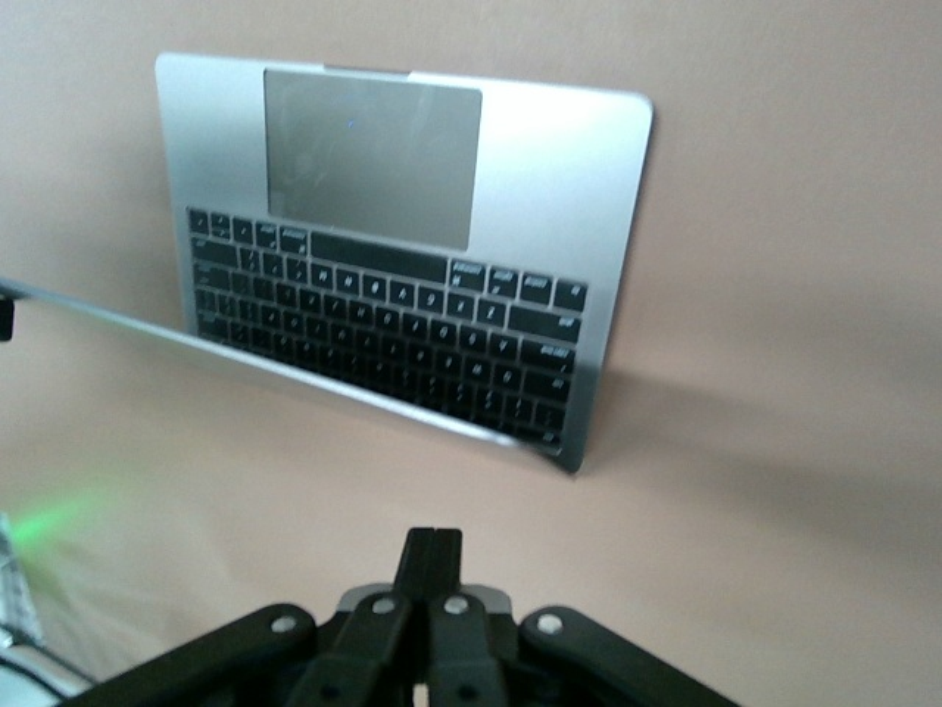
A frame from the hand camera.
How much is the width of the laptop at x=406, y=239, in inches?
7.7 in

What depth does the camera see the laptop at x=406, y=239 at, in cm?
32.5 cm

